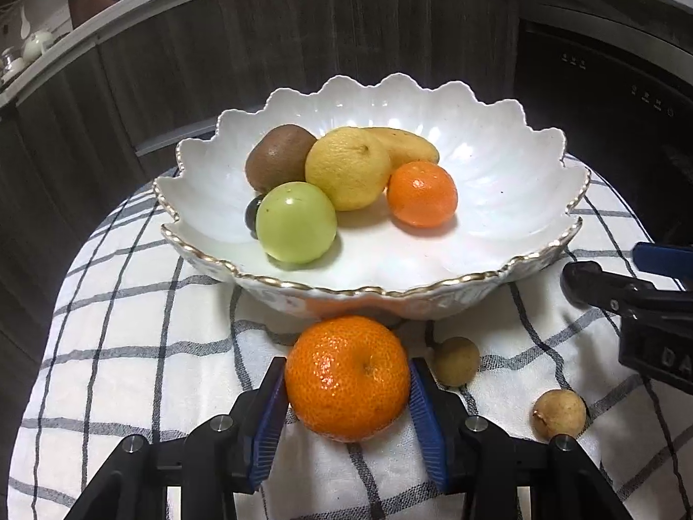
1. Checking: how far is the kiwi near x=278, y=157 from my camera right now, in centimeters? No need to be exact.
20 cm.
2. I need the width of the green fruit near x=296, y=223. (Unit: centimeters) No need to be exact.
5 cm.
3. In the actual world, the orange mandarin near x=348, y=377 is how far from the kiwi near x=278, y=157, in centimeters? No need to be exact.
17 cm.
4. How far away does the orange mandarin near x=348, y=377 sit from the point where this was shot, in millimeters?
96 mm.
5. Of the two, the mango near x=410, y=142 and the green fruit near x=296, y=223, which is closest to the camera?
The green fruit.
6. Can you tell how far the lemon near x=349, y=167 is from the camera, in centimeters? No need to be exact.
17 cm.
